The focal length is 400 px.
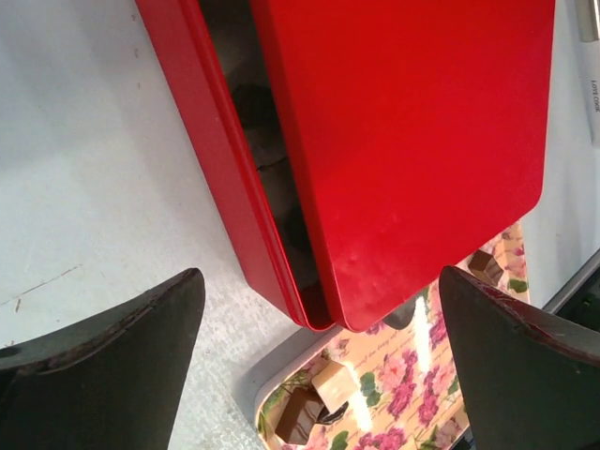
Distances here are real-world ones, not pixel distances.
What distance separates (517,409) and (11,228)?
0.204 m

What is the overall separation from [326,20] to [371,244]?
0.102m

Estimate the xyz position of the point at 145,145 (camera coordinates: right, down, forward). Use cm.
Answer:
(-7.6, -3.9, 20.5)

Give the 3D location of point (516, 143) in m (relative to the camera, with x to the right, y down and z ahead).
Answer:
(0.141, -0.053, 0.253)

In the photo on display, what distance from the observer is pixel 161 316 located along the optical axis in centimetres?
11.2

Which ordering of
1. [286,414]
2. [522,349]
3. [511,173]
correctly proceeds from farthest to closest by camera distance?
[286,414]
[511,173]
[522,349]

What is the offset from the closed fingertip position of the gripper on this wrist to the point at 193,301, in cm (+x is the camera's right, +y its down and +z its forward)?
(-4.3, 0.8, -1.2)

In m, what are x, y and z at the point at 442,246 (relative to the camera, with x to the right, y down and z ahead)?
(0.083, 0.012, 0.231)

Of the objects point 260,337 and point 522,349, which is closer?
point 522,349

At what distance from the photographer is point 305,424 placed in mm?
277

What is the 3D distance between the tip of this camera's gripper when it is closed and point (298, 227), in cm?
9.3

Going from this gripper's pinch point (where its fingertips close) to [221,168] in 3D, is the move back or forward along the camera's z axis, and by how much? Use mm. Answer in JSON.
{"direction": "forward", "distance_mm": 41}

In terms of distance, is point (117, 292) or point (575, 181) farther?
point (575, 181)

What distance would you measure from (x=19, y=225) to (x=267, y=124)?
125mm

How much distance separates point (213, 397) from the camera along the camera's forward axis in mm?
256

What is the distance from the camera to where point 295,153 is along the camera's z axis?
172 mm

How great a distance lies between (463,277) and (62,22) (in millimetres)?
192

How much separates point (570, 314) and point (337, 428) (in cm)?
35.9

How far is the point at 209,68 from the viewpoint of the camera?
0.153m

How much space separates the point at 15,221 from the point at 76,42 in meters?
0.083

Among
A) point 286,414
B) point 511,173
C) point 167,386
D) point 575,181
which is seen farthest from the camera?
point 575,181

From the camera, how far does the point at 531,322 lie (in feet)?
0.284

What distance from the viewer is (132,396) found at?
95mm

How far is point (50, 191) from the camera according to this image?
0.619ft

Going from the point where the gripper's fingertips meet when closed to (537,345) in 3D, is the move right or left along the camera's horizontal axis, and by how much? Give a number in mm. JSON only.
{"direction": "right", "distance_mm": 40}

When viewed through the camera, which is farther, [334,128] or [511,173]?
[511,173]

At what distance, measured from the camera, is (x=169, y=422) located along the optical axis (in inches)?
4.61
